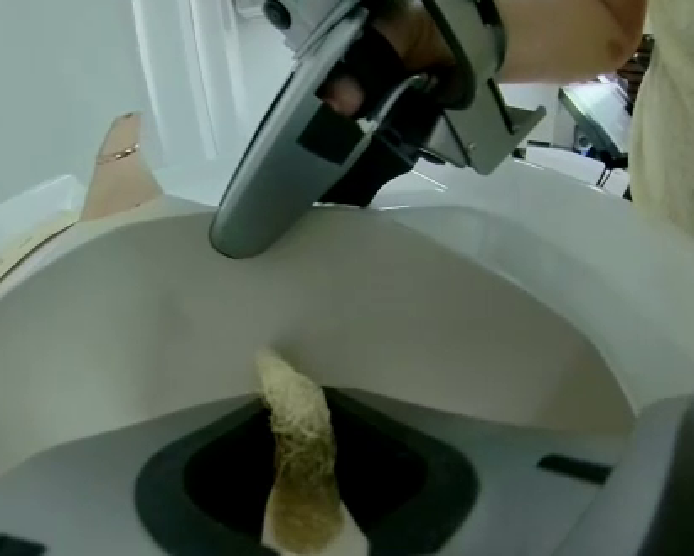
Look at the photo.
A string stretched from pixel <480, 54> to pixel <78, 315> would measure 20 cm.
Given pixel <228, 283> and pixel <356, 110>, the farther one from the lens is pixel <228, 283>.
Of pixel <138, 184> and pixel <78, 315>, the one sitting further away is pixel <138, 184>.
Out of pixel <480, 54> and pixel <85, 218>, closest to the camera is pixel <480, 54>.
